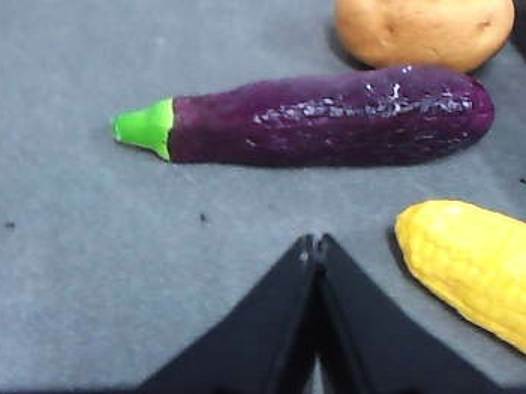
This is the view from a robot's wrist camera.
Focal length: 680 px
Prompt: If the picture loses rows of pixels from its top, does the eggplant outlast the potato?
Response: yes

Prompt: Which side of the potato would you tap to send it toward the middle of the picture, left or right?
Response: right

